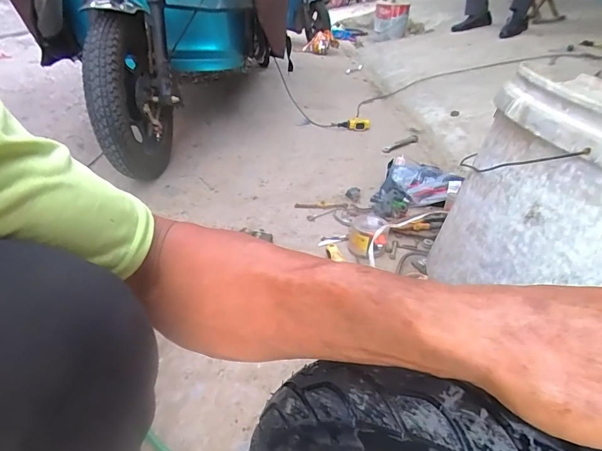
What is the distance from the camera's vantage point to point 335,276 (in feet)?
0.71

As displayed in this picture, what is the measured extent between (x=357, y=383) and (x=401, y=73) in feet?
7.54

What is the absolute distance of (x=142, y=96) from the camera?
1.11 meters

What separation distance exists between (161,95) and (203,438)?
0.94m

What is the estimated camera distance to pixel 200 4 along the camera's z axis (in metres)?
1.23

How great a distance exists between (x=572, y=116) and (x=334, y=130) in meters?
1.24

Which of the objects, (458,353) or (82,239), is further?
(82,239)

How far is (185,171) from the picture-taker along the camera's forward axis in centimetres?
127.8

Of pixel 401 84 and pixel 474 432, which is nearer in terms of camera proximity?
pixel 474 432

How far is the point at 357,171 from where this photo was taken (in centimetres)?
128.3

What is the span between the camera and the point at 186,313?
26.5 centimetres

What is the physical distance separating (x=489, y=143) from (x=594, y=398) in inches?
19.86

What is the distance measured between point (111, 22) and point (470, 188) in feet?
3.01

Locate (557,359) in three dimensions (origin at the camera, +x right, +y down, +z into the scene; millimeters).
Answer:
(102, 53, 152)

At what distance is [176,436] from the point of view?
1.710 ft

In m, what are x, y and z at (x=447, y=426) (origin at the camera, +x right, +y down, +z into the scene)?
(0.072, 0.099, 0.188)

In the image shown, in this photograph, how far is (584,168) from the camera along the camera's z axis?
1.449ft

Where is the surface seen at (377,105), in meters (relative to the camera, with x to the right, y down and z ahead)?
(0.401, -0.624, 2.001)

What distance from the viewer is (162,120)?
1225 millimetres

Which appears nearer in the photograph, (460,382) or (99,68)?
(460,382)

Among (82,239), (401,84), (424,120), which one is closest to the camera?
(82,239)

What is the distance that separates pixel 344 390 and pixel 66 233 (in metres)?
0.18

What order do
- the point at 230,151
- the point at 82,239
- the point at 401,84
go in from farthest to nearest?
the point at 401,84 > the point at 230,151 > the point at 82,239
